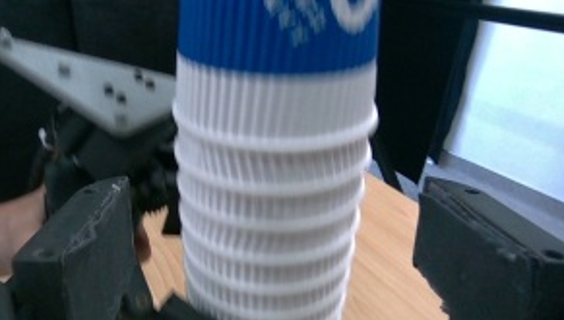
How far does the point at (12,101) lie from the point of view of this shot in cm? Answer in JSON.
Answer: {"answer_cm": 109}
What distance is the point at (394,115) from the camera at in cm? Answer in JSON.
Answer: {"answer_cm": 163}
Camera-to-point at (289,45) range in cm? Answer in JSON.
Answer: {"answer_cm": 12}
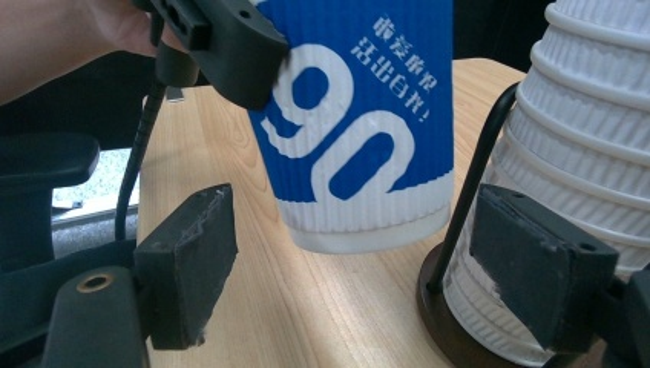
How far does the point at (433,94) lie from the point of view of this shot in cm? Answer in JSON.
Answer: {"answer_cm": 7}
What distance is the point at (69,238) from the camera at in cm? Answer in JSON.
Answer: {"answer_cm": 98}
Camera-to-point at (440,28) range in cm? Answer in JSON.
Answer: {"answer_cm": 7}
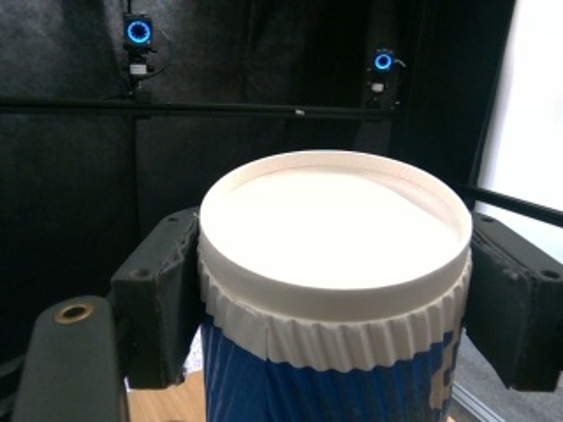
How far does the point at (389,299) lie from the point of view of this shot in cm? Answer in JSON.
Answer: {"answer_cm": 6}
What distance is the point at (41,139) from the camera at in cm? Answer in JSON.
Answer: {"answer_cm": 106}
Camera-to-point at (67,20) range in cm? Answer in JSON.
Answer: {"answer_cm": 101}
